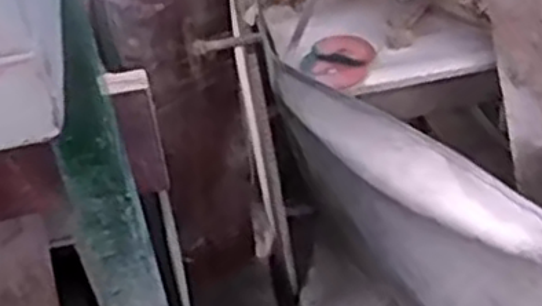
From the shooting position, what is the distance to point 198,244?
165.7 centimetres

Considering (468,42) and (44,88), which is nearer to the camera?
(44,88)

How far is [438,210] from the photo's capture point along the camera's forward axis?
3.359 ft

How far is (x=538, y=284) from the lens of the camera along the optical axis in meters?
1.019

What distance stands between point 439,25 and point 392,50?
0.308 ft

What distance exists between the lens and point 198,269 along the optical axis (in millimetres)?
1673

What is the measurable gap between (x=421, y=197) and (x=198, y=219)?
2.259 ft

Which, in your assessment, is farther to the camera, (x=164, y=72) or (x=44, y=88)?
(x=164, y=72)

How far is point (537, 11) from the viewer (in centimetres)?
102.2

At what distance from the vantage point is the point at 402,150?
3.480 feet

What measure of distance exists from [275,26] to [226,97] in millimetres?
250

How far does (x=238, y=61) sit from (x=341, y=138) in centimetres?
41.6

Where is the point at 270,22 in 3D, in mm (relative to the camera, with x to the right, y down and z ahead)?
(1, -199, 1276)

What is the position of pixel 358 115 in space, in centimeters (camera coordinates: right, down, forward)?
(11.6, -5.0, 108.1)

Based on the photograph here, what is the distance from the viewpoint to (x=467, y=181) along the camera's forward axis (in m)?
1.014

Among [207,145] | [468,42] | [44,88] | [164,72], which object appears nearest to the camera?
[44,88]

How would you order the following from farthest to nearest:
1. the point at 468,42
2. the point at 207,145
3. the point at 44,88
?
the point at 207,145 > the point at 468,42 > the point at 44,88

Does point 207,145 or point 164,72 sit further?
point 207,145

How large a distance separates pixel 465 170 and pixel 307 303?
27.98 inches

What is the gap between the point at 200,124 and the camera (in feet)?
4.918

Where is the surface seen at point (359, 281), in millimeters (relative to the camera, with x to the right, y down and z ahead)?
(167, 241, 1525)

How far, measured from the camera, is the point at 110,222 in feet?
2.263

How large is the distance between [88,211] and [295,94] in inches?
18.88
